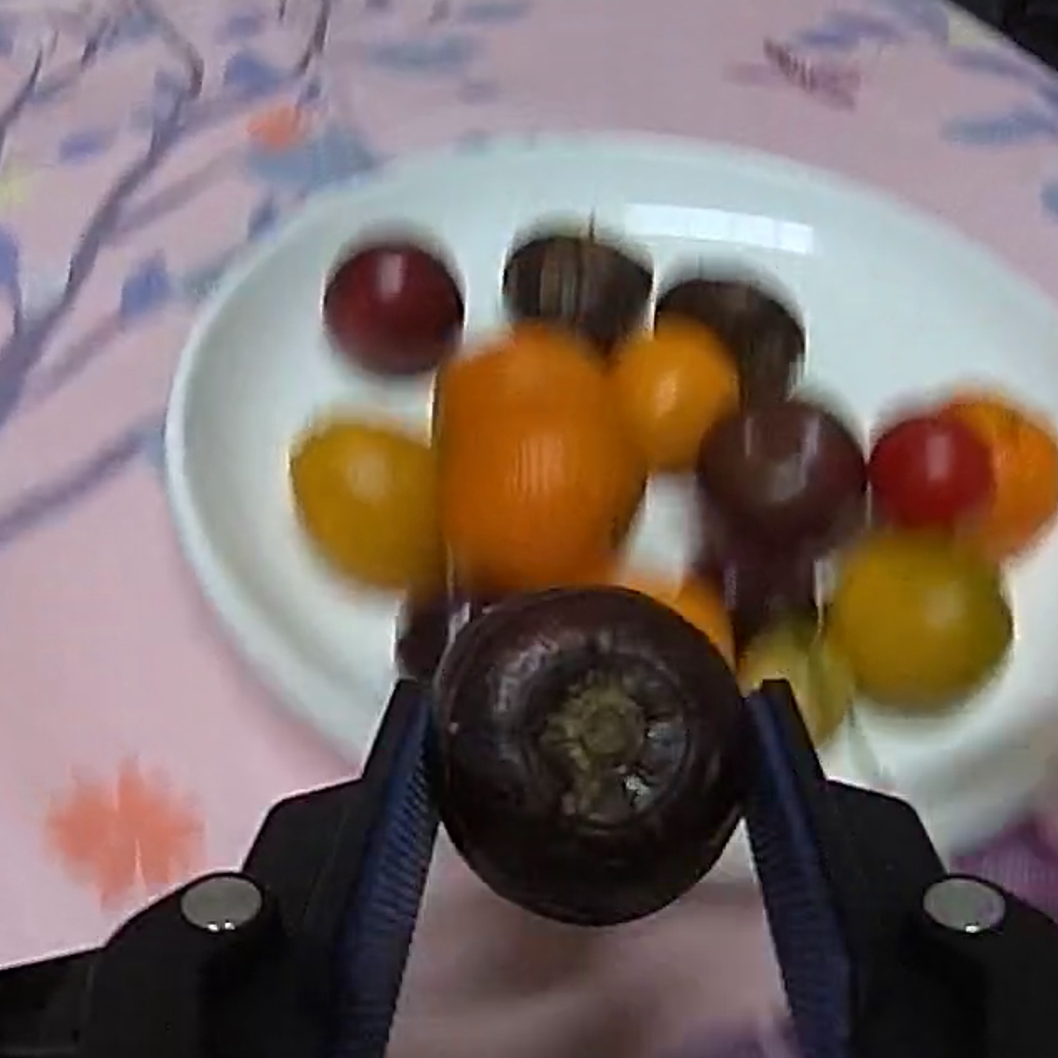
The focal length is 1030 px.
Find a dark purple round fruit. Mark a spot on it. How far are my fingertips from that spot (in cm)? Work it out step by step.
Where the fingertips would meet: at (585, 726), depth ≈ 13.1 cm
Dark purple round fruit: at (783, 471), depth ≈ 22.2 cm
Forward = object depth - fingertip depth = 22.2 - 13.1 = 9.1 cm
Right of the fingertips ≈ 4.3 cm
Down from the fingertips ≈ -3.2 cm
Straight-line distance = √(forward² + right² + down²) = √(9.1² + 4.3² + (-3.2)²) = 10.6 cm
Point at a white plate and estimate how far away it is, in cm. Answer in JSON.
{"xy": [913, 314], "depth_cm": 32.2}
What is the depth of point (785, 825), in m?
0.095
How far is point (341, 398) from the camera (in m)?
0.268
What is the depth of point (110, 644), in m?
0.212
